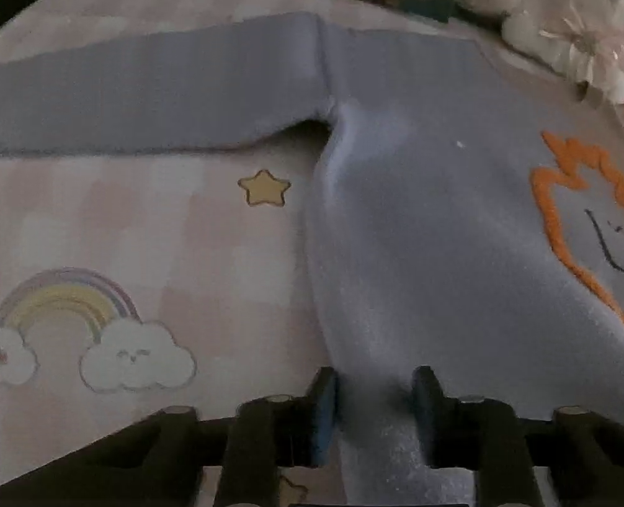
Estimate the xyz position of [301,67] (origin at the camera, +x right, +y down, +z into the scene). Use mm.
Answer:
(-10, -118, 279)

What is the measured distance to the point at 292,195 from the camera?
22.4 centimetres

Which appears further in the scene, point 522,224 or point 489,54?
point 489,54

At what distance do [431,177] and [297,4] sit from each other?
245 millimetres

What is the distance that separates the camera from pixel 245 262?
195 millimetres

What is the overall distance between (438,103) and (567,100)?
16.4 cm

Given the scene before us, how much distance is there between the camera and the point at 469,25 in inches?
16.80

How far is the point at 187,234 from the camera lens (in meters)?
0.198

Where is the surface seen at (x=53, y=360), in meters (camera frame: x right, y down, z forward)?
(-0.099, 0.039, 0.151)

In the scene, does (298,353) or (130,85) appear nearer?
(298,353)

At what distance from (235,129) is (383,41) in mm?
158

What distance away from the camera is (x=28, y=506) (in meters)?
0.056

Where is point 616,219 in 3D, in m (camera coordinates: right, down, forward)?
(0.202, -0.024, 0.260)

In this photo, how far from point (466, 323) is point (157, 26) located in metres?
0.301

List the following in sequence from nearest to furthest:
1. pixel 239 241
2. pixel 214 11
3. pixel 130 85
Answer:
pixel 239 241
pixel 130 85
pixel 214 11

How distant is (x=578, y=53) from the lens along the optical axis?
37.7 centimetres

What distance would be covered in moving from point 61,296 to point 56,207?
0.049m

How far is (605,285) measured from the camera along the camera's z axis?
8.57 inches

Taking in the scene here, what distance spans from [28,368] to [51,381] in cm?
1.2

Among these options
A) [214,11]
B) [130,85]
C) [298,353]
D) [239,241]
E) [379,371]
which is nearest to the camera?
[379,371]

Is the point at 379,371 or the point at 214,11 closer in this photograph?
the point at 379,371

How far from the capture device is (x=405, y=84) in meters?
0.295

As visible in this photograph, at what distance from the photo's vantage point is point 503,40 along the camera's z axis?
1.364 feet
